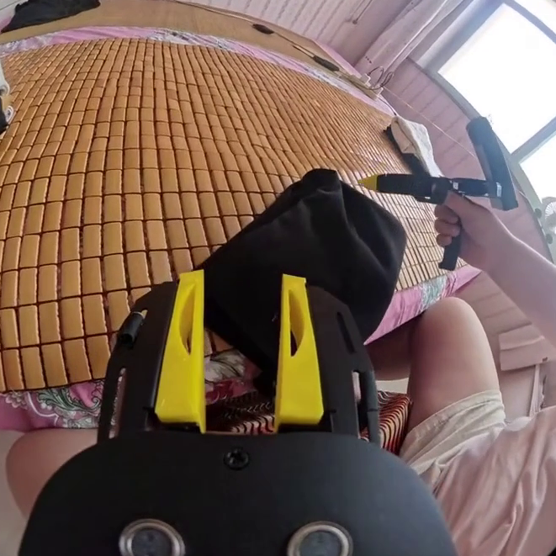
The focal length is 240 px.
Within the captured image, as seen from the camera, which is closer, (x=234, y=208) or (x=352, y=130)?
(x=234, y=208)

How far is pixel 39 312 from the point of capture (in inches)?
6.26

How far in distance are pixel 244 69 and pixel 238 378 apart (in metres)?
0.806

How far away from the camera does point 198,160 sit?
1.068 feet

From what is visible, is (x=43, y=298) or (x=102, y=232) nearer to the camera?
(x=43, y=298)

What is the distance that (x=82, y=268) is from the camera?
0.197 meters

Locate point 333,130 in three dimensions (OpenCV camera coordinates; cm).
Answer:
(17.1, -42.2, 60.3)

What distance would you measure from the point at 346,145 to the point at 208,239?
1.758ft

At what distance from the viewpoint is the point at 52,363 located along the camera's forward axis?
152 mm

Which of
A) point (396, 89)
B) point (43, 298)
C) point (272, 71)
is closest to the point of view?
point (43, 298)

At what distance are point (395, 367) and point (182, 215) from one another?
609 millimetres

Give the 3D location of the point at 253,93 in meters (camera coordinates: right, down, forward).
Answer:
(-0.050, -0.477, 0.501)

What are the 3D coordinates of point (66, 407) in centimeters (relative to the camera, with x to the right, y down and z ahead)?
(-20.7, 13.5, 15.5)

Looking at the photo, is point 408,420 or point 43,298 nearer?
point 43,298

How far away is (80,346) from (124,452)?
20.5 cm

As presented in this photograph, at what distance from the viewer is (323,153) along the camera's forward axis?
1.695 ft

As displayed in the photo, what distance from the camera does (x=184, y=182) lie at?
29.7cm

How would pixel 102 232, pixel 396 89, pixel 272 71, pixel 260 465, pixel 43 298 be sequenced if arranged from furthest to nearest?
pixel 396 89 > pixel 272 71 > pixel 102 232 > pixel 43 298 > pixel 260 465

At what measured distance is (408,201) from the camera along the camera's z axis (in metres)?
0.644

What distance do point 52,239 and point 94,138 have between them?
0.187 metres

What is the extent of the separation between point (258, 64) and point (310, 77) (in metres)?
0.272

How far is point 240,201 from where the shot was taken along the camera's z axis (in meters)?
0.334

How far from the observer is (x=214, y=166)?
1.100 feet
